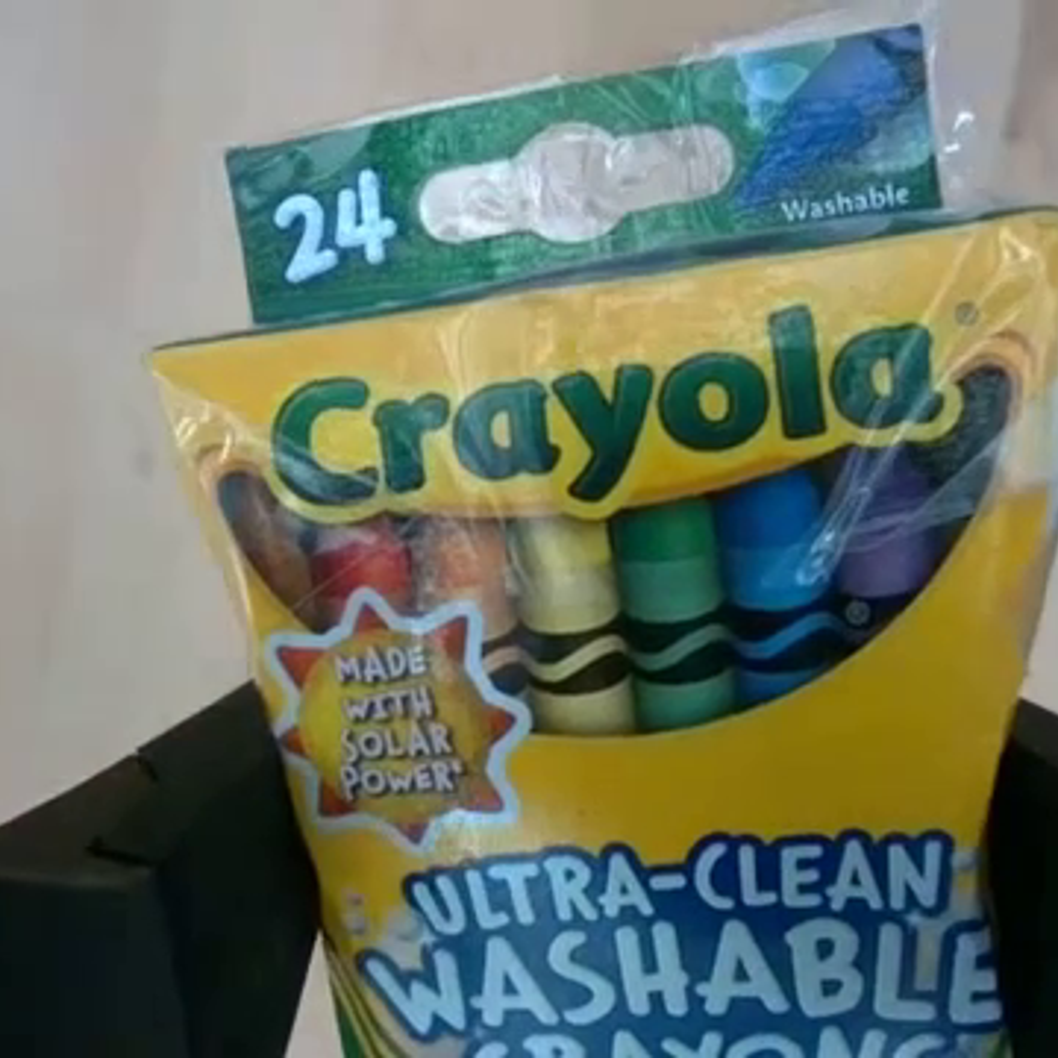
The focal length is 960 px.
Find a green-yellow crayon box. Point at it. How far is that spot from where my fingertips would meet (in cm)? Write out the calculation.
Where the fingertips would meet: pixel (625, 704), depth: about 11.0 cm
Green-yellow crayon box: pixel (630, 515), depth: about 6.9 cm
Ahead = object depth - fingertip depth = 6.9 - 11.0 = -4.1 cm
Right of the fingertips: about -0.3 cm
Down from the fingertips: about -2.1 cm
Straight-line distance = sqrt(ahead^2 + right^2 + down^2) = sqrt((-4.1)^2 + (-0.3)^2 + (-2.1)^2) = 4.6 cm
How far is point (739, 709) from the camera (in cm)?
6.9
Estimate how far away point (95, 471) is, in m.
0.201
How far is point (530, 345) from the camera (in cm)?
6.8
